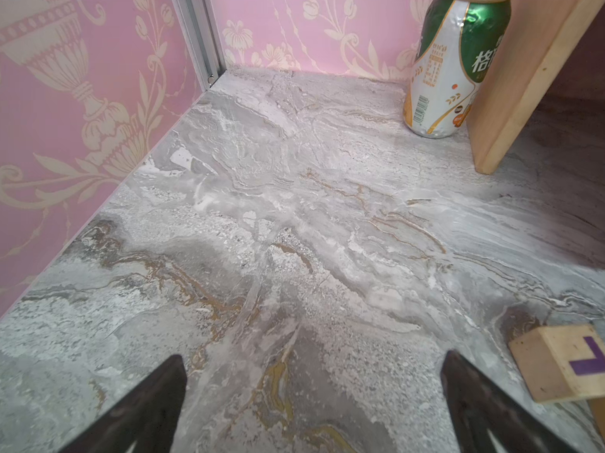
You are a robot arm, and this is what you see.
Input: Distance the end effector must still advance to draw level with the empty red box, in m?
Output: No empty red box in view, so I can't say.
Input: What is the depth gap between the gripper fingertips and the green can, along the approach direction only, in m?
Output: 0.189 metres along the approach axis.
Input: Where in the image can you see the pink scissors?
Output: The camera can't see the pink scissors from here.
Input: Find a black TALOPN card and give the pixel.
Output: The camera can't see the black TALOPN card from here.
